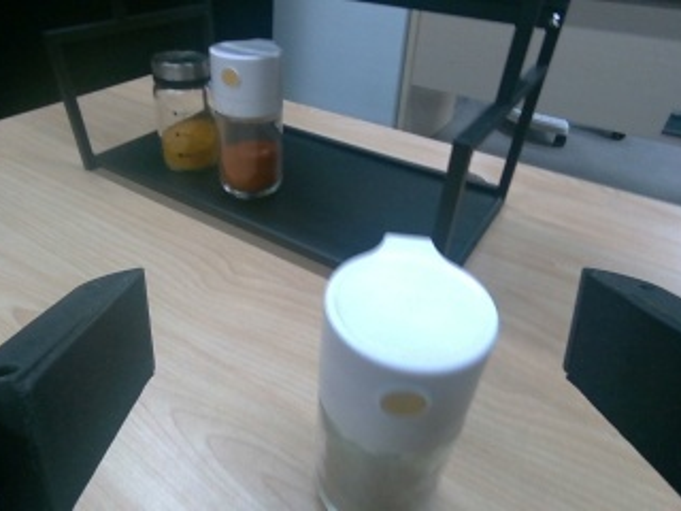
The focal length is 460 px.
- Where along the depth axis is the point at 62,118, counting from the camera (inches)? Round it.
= 25
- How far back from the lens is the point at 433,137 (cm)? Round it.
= 227
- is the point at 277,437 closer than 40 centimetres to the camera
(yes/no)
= yes
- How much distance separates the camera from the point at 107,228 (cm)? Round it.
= 43
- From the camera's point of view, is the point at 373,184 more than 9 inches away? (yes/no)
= yes
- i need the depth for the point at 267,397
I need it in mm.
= 298
